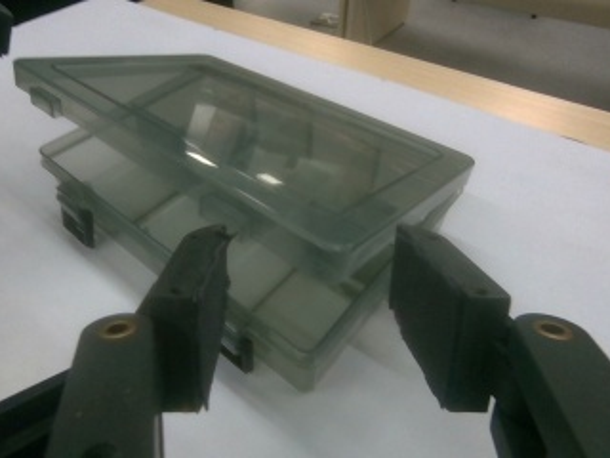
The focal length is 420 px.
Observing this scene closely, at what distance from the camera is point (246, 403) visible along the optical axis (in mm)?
176

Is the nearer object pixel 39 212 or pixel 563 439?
pixel 563 439

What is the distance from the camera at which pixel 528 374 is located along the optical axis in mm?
62

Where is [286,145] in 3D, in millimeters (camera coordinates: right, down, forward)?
(-11, -48, 243)

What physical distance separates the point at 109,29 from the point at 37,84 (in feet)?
0.971

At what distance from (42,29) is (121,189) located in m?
0.347

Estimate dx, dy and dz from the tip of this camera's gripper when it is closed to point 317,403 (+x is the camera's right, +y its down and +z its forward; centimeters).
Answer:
(0.5, 6.8, 6.4)

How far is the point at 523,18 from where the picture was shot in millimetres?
2209

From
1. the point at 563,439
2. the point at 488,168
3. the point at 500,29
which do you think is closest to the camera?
the point at 563,439

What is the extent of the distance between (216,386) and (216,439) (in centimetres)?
2.2

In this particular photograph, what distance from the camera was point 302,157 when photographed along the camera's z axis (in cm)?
23.9

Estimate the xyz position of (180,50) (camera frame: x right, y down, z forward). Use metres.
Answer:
(-0.125, -0.179, 0.406)

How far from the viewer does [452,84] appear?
405 mm

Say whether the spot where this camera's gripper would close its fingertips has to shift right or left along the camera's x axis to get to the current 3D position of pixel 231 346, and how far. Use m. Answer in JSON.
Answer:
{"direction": "left", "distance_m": 0.031}

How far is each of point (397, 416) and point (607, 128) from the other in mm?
320

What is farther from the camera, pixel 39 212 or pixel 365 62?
pixel 365 62

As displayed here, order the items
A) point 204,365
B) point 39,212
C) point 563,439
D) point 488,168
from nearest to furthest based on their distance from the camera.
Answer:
point 563,439 < point 204,365 < point 39,212 < point 488,168

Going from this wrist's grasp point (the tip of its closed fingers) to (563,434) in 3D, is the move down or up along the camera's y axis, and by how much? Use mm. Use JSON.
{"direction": "down", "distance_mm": 18}

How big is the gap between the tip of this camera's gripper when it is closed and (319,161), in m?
0.133

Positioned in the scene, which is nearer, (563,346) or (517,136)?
(563,346)

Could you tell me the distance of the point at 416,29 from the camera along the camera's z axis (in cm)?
210.1

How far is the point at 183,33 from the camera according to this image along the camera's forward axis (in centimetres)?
43.4

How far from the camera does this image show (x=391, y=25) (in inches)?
80.14

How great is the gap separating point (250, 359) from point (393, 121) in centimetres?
22.3

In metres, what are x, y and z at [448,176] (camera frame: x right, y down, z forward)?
(0.068, -0.025, 0.201)

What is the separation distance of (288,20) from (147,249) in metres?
2.232

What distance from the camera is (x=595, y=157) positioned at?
0.295m
